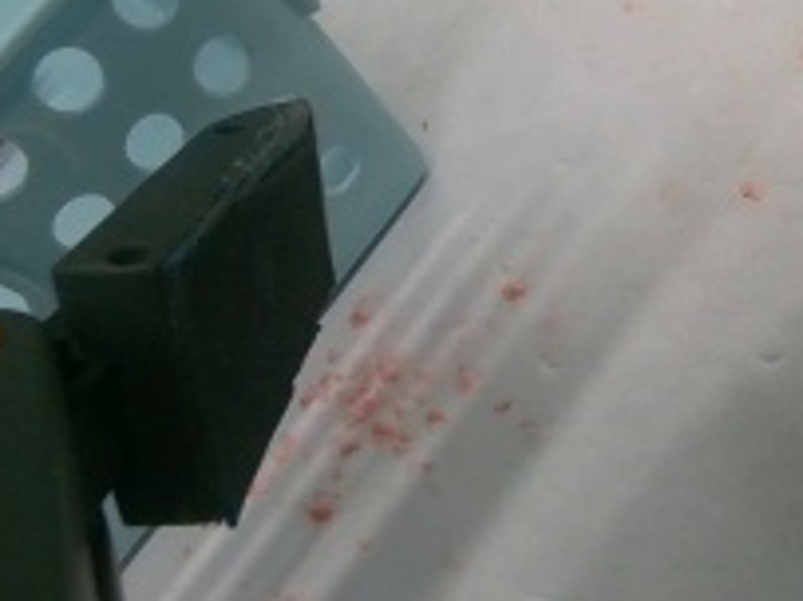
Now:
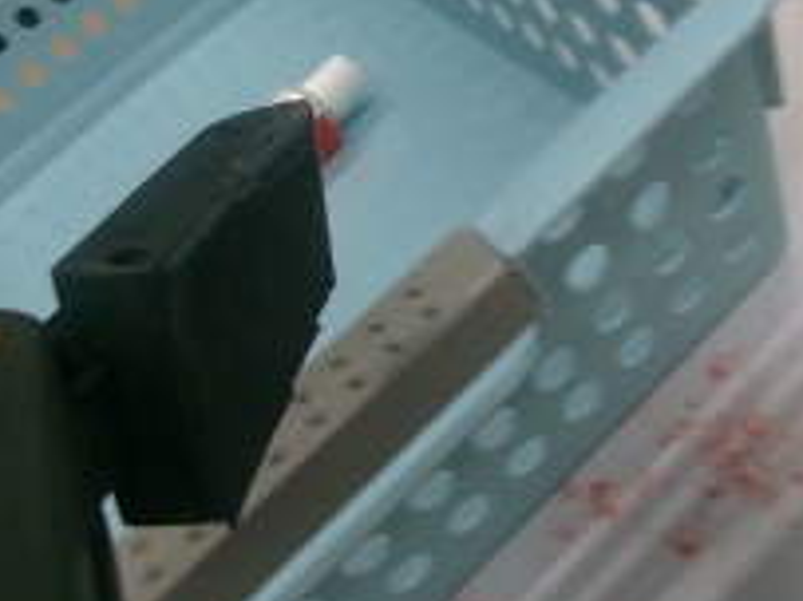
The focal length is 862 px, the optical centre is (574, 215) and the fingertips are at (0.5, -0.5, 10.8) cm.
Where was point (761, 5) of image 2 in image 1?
out of view
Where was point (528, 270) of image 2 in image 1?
out of view
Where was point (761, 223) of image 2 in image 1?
[366, 145]
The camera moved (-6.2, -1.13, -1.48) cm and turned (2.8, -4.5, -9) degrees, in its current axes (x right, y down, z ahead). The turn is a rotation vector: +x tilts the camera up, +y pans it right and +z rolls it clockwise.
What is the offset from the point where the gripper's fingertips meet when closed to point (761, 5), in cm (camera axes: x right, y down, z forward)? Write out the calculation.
Same point in image 1: out of view, so can't triangulate
Estimated depth ≈ 12.0 cm
Right of the camera = (x - centre x) · depth / focal length = (761 - 574) · 12.0 / 862 = 2.6 cm
Down from the camera = (y - centre y) · depth / focal length = (5 - 215) · 12.0 / 862 = -2.9 cm
From the fingertips = (right, down, depth) - fingertips = (2.6, -2.9, 12.0) - (0.5, -0.5, 10.8) = (2.1, -2.4, 1.2) cm
Would closing now pinch that exact spot? no
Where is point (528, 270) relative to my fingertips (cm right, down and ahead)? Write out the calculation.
Same point in image 1: out of view, so can't triangulate
Estimated depth ≈ 11.3 cm
Right of the camera = (x - centre x) · depth / focal length = (528 - 574) · 11.3 / 862 = -0.6 cm
Down from the camera = (y - centre y) · depth / focal length = (270 - 215) · 11.3 / 862 = 0.7 cm
From the fingertips = (right, down, depth) - fingertips = (-0.6, 0.7, 11.3) - (0.5, -0.5, 10.8) = (-1.1, 1.2, 0.5) cm
Would closing now pinch that exact spot? maybe
